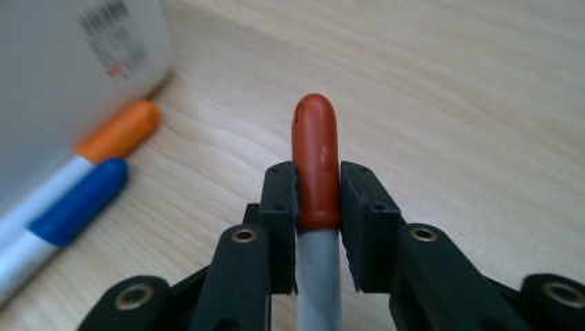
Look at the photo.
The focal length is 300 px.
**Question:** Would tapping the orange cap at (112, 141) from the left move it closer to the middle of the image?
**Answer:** yes

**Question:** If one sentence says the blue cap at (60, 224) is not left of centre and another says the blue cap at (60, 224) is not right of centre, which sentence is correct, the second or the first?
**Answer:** the second

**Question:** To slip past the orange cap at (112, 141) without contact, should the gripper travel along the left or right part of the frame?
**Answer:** right

